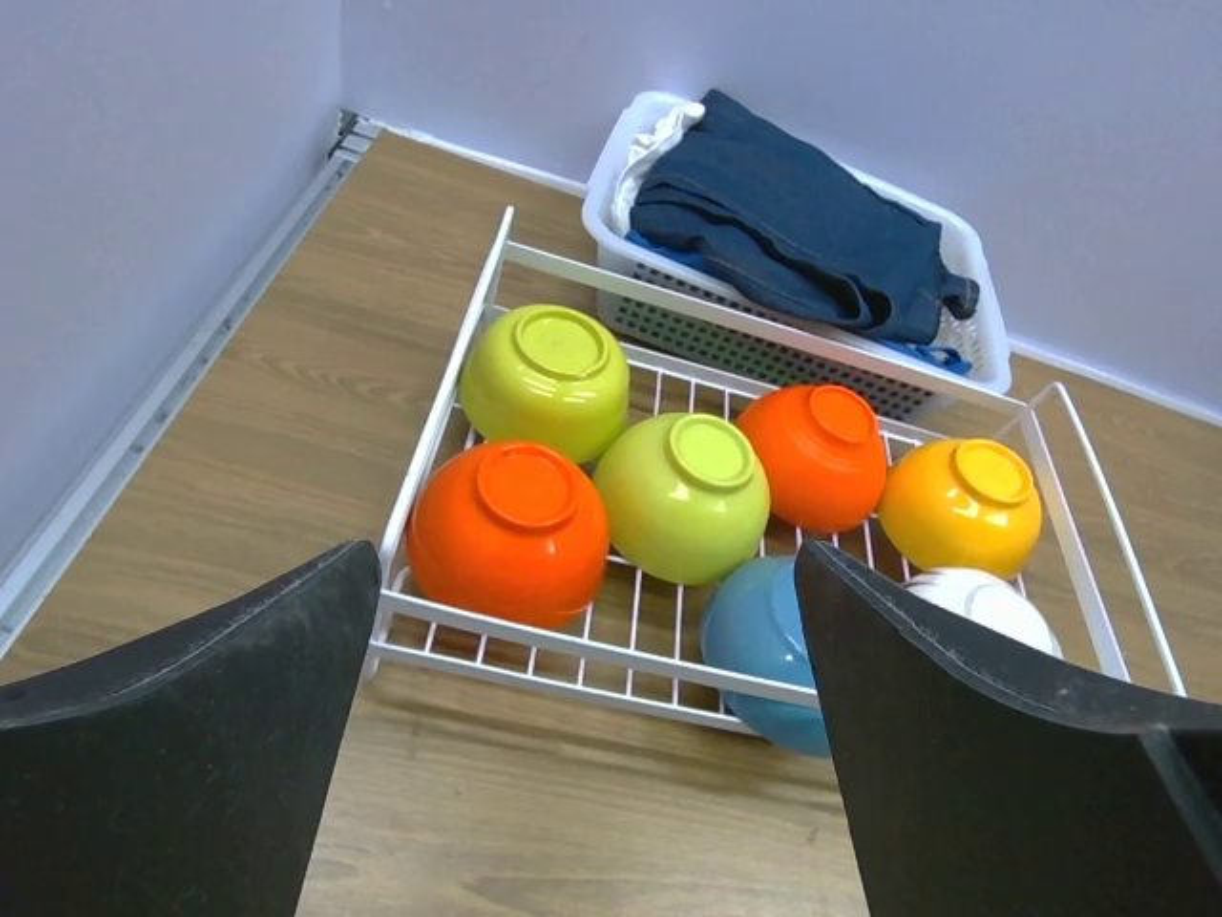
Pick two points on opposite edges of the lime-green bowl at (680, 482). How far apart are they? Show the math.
Real size ≈ 10.1 cm
Opposite edges: (661, 414), (710, 581)
Size in pixels = √((710 - 661)² + (581 - 414)²) = 174 px
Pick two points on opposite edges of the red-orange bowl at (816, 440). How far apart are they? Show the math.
Real size ≈ 10.0 cm
Opposite edges: (792, 386), (850, 527)
Size in pixels = √((850 - 792)² + (527 - 386)²) = 152 px
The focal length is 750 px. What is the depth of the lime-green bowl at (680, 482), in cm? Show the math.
Depth = focal length × real size / size in pixels = 750 × 10.1 / 174 = 43.5 cm
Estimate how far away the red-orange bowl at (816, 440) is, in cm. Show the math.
Depth = focal length × real size / size in pixels = 750 × 10.0 / 152 = 49.3 cm
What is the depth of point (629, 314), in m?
0.59
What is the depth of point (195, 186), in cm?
50.1
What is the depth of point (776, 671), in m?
0.37
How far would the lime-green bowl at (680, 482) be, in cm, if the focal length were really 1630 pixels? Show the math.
Depth = focal length × real size / size in pixels = 1630 × 10.1 / 174 = 94.6 cm
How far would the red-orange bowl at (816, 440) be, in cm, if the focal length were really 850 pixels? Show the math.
Depth = focal length × real size / size in pixels = 850 × 10.0 / 152 = 55.9 cm
